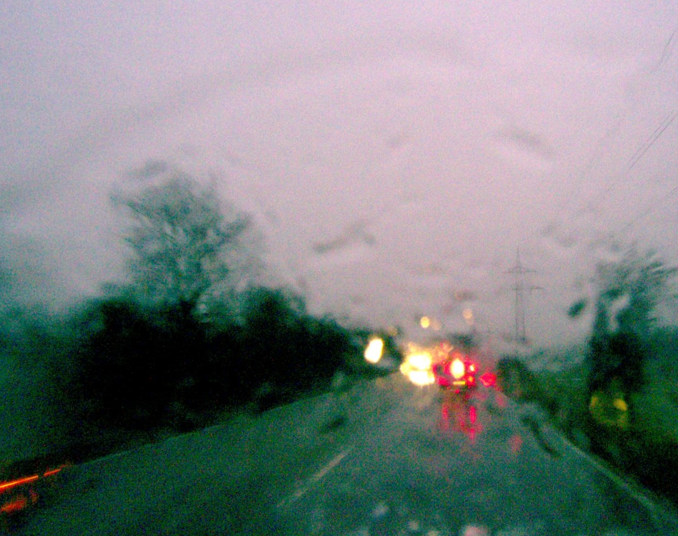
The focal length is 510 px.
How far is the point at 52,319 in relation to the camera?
178 inches

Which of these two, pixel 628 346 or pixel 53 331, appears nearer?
pixel 53 331

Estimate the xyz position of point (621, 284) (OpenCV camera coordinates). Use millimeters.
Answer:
(11161, 518, 18477)

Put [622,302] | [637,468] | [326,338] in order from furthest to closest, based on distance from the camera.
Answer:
[326,338] > [622,302] > [637,468]

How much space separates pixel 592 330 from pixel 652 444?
1559cm

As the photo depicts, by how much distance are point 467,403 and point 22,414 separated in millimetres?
17639

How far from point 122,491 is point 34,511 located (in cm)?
118

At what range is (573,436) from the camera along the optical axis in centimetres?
875

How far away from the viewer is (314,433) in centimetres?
1024

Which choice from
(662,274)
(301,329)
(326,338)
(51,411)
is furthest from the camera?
(326,338)

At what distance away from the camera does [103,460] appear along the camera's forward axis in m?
4.76

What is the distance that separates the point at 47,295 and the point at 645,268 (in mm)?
18960

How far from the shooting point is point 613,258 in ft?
61.6

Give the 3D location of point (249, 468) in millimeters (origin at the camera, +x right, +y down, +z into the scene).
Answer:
(-1210, 2828, 7360)

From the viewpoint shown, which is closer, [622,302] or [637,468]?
[637,468]

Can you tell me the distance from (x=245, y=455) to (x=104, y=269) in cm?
399

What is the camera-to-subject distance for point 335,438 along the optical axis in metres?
9.42

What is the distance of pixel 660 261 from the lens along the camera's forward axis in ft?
56.2

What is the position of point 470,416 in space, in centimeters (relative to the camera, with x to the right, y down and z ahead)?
(535, 587, 1934)

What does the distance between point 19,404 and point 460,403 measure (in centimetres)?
1763

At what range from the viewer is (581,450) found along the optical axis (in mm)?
7459

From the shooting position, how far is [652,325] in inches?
625

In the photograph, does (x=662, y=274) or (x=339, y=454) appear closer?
(x=339, y=454)
